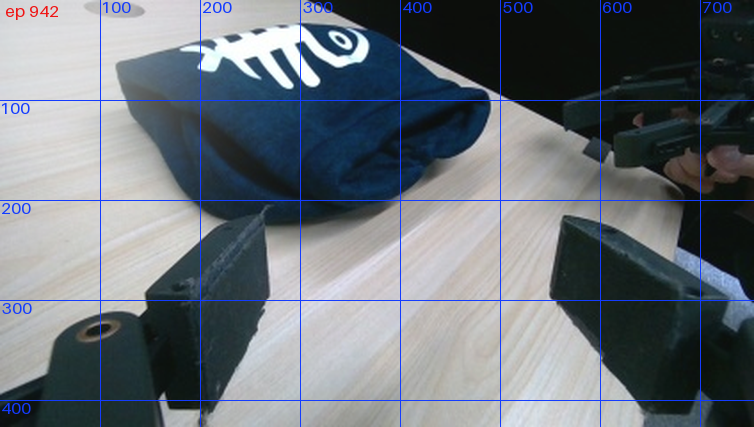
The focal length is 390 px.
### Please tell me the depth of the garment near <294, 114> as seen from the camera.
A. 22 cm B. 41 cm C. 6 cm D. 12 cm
A

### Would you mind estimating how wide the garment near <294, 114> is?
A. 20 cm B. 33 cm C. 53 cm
A

